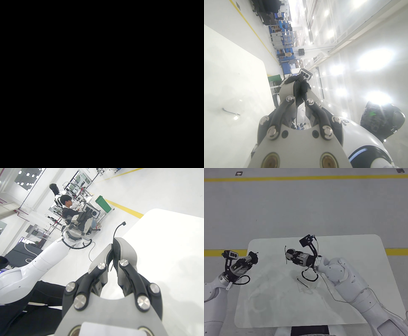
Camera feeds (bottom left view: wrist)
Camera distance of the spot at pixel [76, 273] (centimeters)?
The spot at pixel [76, 273] sits about 225.5 cm away.
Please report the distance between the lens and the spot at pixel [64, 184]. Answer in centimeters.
556.5 cm from the camera.
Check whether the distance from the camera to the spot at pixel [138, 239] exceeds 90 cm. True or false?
False.
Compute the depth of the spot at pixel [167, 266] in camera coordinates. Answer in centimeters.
27.6 cm, roughly.
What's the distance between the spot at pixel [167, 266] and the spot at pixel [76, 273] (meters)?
Around 2.203 m.
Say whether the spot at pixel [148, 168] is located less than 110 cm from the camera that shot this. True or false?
False.
